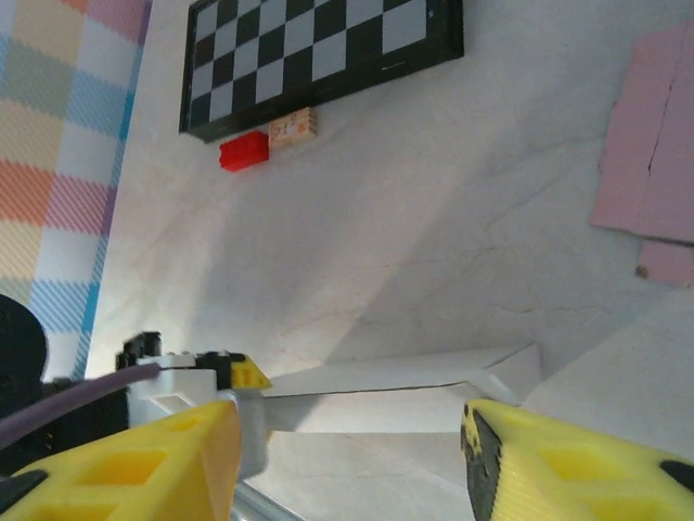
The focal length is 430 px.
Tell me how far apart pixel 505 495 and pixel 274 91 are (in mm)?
445

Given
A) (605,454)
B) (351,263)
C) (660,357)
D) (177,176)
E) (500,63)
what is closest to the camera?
(605,454)

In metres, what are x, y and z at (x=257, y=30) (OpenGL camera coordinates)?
(-0.095, 0.259, -0.474)

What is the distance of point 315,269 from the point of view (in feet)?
1.44

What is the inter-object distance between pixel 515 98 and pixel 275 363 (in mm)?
337

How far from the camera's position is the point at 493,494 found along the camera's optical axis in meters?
0.07

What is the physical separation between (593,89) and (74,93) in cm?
74.4

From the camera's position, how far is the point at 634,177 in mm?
284

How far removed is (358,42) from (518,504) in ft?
1.31

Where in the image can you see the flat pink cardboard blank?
[651,142]

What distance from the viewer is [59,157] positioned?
684mm

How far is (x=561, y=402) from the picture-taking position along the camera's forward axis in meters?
0.29

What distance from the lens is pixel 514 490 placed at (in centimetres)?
6.6

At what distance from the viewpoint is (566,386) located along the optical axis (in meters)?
0.29

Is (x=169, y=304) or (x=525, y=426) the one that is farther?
(x=169, y=304)

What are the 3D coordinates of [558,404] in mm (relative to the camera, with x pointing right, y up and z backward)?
(151, -99, -295)

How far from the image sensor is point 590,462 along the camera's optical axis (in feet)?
0.23

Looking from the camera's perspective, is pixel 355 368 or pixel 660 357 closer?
pixel 660 357
